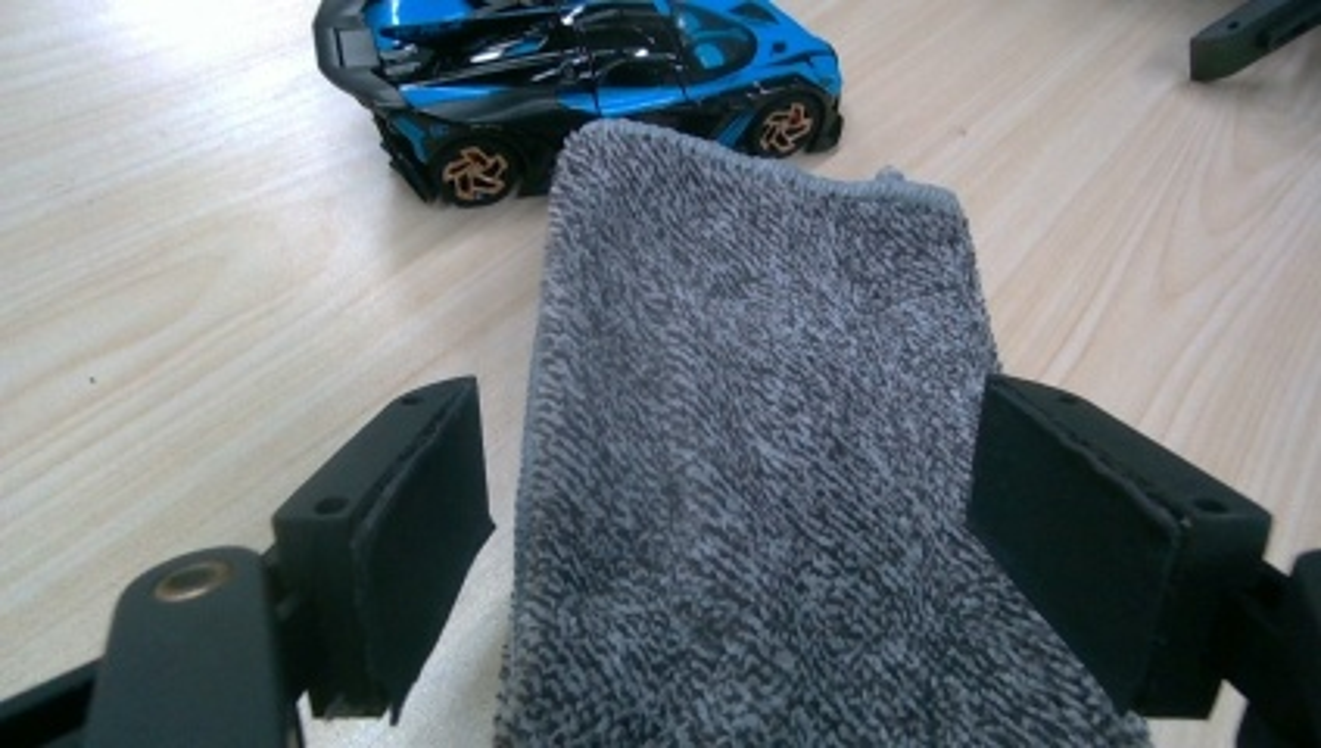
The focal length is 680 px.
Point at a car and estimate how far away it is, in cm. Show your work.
Location: (478, 76)
Opposite edges: (359, 102), (839, 102)
Span in pixels = 839 - 359 = 480 px
Real span ≈ 13.2 cm
Depth = focal length * real span / span in pixels = 680 * 13.2 / 480 = 18.7 cm
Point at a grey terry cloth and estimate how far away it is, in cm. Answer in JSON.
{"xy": [767, 599], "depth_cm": 10.6}
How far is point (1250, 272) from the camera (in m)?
0.200
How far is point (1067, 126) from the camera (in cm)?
23.6
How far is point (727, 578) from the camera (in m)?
0.108
